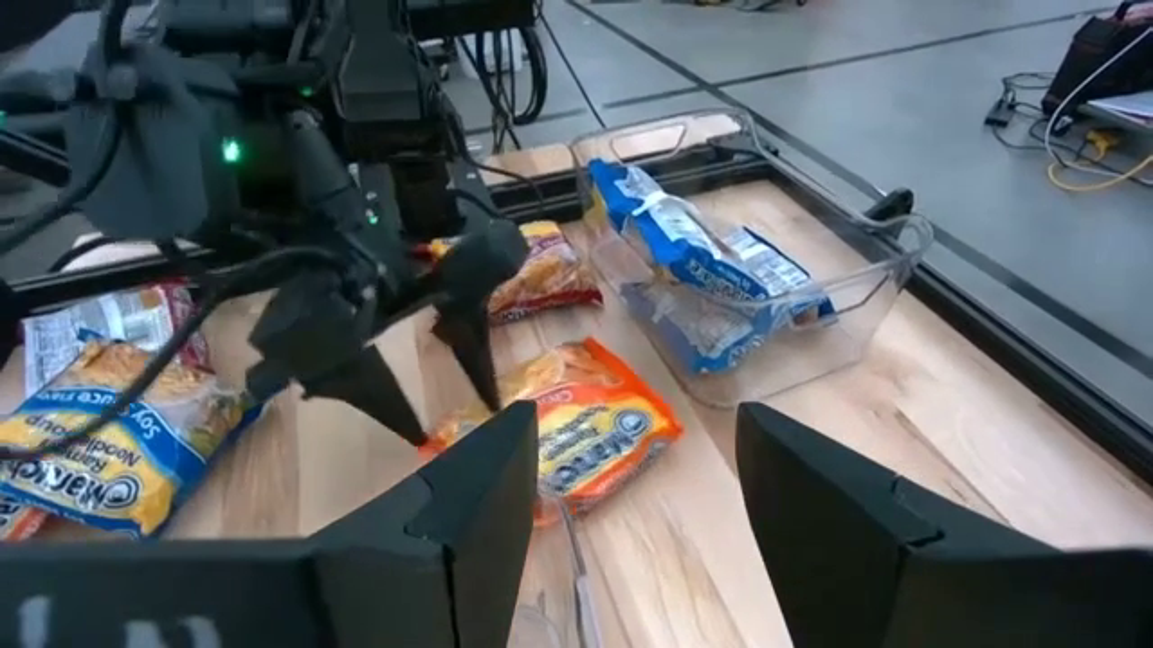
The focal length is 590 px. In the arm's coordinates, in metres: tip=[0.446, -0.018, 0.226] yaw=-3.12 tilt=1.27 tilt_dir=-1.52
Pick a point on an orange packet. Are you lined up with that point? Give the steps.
Orange packet: at (606, 422)
Spot straight below the gripper: below the image
Error right in the image ≈ -0.008 m
Error up in the image ≈ 0.172 m
Image right, in the arm's axes = (cos(yaw), sin(yaw)) = (cos(-3.12), sin(-3.12)) = (-1.000, -0.022)
Image up, in the arm's axes = (-sin(yaw), cos(yaw)) = (0.022, -1.000)
Move = error right × image right + error up × image up = -0.008 × (-1.000, -0.022) + 0.172 × (0.022, -1.000) = (0.012, -0.172) m
Target = tip + move = (0.446, -0.018) + (0.012, -0.172) = (0.458, -0.190) m
Distance to move = √(0.012² + (-0.172)²) = 0.172 m
Lined up (within 0.02 m)? 0.172 ≥ 0.02, so no
